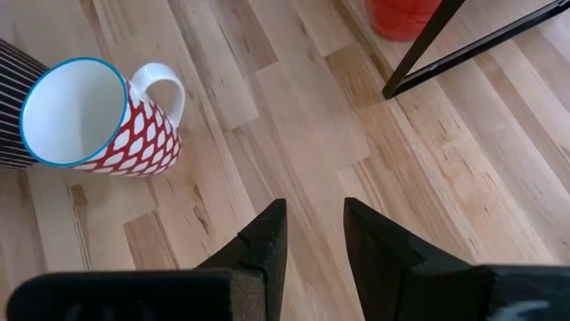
Q1. How far are point (503,242) and the patterned mug located at (98,116) from each other (cm)? Digits only.
A1. 37.0

Q2. In this picture, how far from the camera is point (103,214) (cm)? Digits only.
A2. 30.0

Q3. Measure the straight-line distance from point (403,299) to the red mug located at (405,16). (Unit: cm) Digits only.
A3. 25.1

Q4. Which is further into the scene, the patterned mug located at (98,116) or point (403,299)?
A4. patterned mug located at (98,116)

